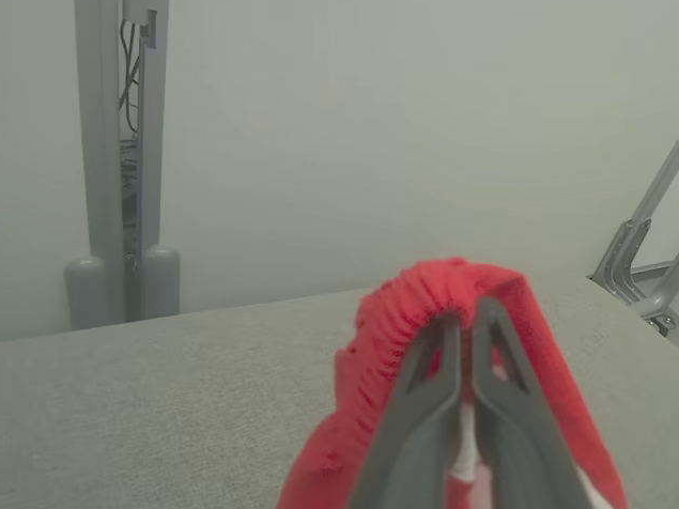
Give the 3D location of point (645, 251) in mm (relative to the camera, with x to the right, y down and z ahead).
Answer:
(731, -9, 1143)

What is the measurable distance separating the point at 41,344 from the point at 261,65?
0.35 metres

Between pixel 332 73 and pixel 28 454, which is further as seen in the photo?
pixel 332 73

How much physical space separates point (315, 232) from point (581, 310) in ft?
1.22

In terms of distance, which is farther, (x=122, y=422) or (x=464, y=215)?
(x=464, y=215)

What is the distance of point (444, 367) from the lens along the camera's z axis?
0.289ft

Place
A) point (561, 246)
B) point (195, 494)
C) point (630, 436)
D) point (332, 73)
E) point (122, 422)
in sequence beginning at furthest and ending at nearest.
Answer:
point (561, 246) > point (332, 73) > point (630, 436) > point (122, 422) > point (195, 494)

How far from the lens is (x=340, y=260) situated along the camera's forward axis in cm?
79.0

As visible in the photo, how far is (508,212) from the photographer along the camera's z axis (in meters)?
0.89

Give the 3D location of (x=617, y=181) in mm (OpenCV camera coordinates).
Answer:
(557, -153, 976)

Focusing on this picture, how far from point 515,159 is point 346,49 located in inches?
13.85

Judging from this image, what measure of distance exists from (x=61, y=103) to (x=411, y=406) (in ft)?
1.78

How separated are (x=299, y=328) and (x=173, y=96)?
29.5 centimetres

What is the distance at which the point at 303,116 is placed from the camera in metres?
0.64

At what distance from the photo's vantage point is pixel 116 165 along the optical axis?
591mm

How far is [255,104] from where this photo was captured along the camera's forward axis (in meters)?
0.61

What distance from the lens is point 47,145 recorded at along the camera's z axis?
0.55 metres

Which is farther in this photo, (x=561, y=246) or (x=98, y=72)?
(x=561, y=246)

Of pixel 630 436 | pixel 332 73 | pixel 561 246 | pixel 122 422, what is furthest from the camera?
pixel 561 246

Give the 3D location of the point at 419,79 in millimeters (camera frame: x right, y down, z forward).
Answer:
(100, -221, 665)

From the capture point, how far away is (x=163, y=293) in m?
0.70

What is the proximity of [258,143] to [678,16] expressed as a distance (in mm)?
713

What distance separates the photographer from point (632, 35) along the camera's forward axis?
2.506 feet
